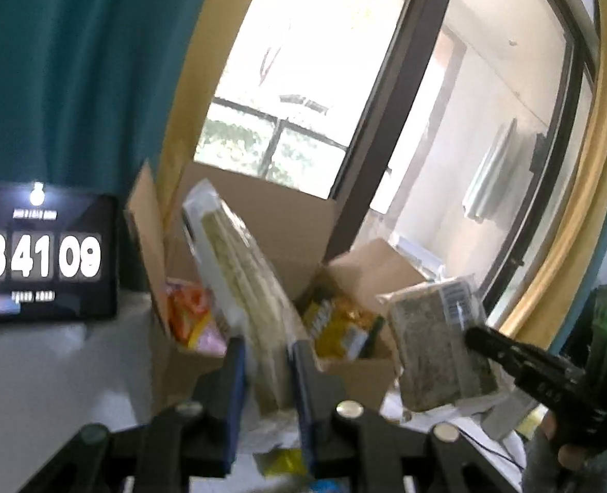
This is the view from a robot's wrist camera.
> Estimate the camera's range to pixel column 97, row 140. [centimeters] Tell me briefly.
Seen from the camera, pixel column 97, row 140 lies at a depth of 32.5 centimetres.
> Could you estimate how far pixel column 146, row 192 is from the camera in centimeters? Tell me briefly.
The range from the camera to pixel column 146, row 192 is 28.8 centimetres.
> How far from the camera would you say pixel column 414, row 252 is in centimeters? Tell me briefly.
The camera sees pixel column 414, row 252 at a depth of 71.2 centimetres.
